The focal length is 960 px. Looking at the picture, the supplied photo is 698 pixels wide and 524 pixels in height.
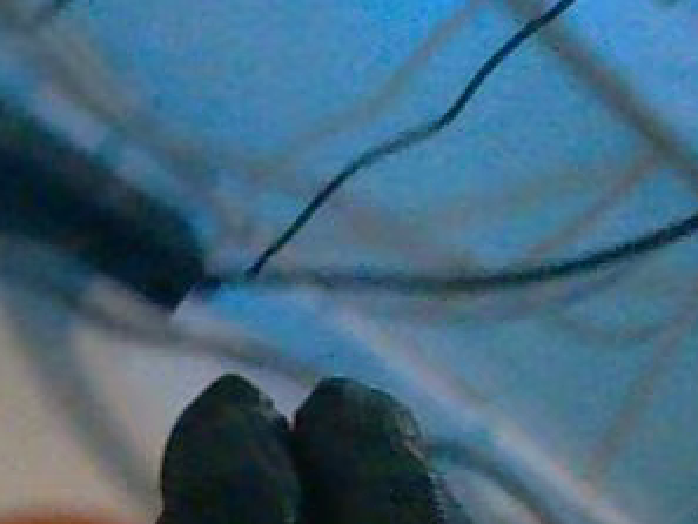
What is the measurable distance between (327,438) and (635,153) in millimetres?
417

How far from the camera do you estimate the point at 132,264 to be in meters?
0.378

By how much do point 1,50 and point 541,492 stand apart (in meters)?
0.365

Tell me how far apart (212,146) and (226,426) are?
0.376 meters

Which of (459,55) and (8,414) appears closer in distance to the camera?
(8,414)

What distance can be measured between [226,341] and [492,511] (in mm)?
170

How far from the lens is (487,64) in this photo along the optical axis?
445 mm

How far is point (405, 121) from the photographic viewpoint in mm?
453

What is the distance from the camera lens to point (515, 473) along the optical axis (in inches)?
21.00

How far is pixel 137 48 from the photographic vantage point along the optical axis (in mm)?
422

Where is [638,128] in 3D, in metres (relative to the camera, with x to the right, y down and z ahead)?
(0.130, -0.060, 0.466)

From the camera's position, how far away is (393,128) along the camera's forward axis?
17.87 inches

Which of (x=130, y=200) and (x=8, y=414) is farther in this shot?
(x=130, y=200)

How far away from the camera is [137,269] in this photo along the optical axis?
37.9 cm

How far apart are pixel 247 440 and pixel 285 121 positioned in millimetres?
379

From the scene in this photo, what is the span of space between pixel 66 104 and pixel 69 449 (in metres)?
0.180

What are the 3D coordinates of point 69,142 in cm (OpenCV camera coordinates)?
(-11.0, -4.7, 37.1)

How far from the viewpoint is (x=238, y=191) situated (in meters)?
0.454

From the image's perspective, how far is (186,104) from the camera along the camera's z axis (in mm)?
435

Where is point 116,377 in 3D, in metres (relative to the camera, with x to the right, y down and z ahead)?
(-0.082, 0.040, 0.326)
